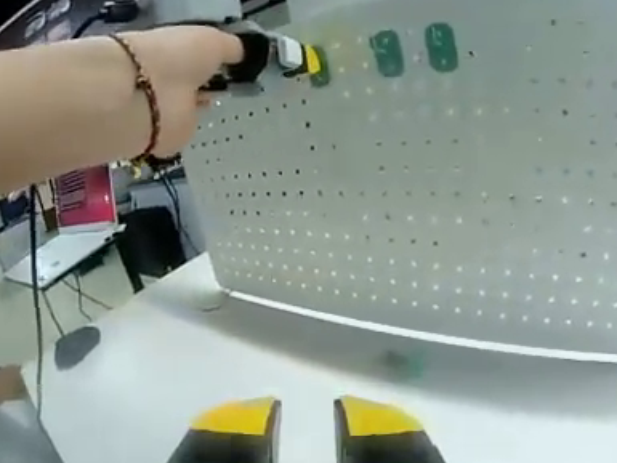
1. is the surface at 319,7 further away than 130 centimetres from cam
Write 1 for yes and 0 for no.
1
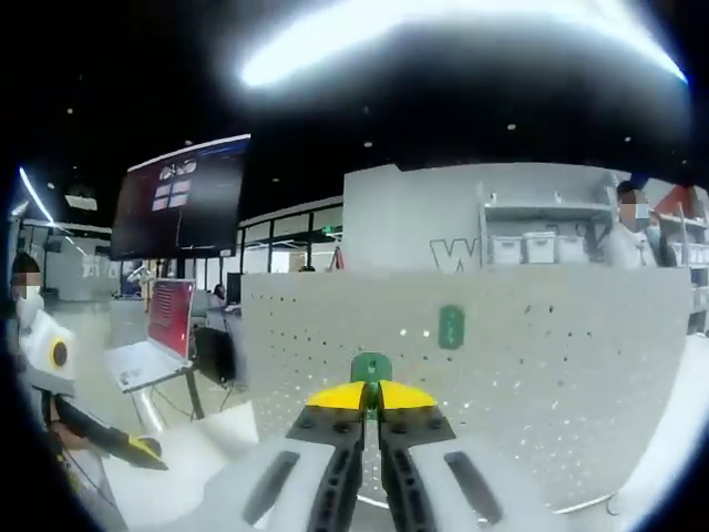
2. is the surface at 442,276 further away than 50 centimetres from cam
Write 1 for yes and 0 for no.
0
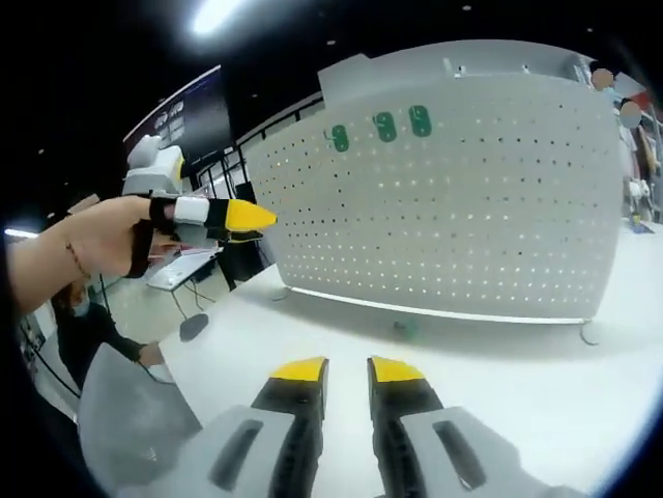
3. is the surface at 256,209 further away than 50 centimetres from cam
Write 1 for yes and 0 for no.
0
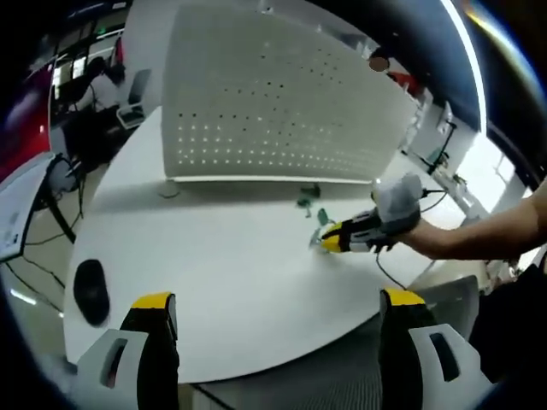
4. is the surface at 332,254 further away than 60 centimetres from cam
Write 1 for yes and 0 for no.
0
